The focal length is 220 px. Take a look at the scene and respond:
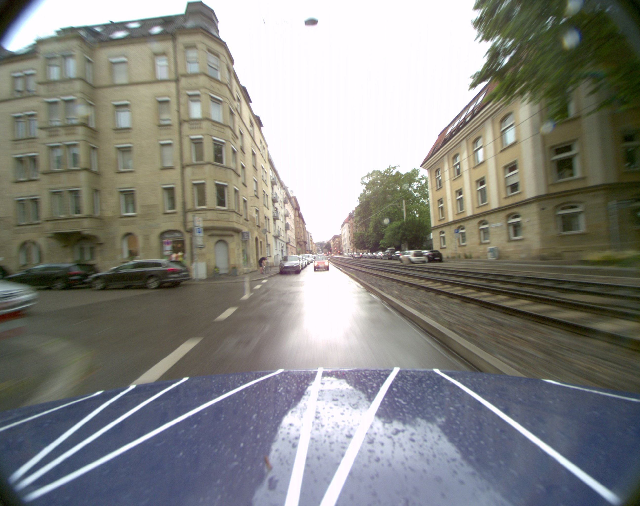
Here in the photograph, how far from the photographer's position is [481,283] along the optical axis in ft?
28.3

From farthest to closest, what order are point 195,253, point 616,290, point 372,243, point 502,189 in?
1. point 372,243
2. point 502,189
3. point 195,253
4. point 616,290

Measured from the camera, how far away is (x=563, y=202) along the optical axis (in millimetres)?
15975

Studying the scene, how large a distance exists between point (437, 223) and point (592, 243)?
16446mm

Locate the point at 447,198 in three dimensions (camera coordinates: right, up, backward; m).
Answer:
(16.04, 7.30, -28.65)

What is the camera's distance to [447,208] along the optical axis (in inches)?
1132

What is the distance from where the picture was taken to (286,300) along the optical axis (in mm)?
8444

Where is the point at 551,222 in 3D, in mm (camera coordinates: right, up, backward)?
(16706, 2376, -16266)

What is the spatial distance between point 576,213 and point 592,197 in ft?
4.52

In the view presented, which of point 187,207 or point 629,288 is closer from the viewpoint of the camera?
point 629,288

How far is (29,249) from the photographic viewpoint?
700 inches

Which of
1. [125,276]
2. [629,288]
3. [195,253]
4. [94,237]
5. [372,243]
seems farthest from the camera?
[372,243]

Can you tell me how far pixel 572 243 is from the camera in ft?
50.9

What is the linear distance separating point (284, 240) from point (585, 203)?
1426 inches

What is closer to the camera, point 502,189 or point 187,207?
point 187,207

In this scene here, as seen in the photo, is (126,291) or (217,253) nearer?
(126,291)

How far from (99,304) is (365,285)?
9846 mm

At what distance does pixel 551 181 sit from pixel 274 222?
29.4 metres

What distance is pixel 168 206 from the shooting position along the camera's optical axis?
1676cm

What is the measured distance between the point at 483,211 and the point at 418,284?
1845 cm

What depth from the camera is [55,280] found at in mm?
11686

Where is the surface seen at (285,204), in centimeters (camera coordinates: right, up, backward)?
(-733, 1036, -4596)

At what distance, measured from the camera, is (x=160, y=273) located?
442 inches
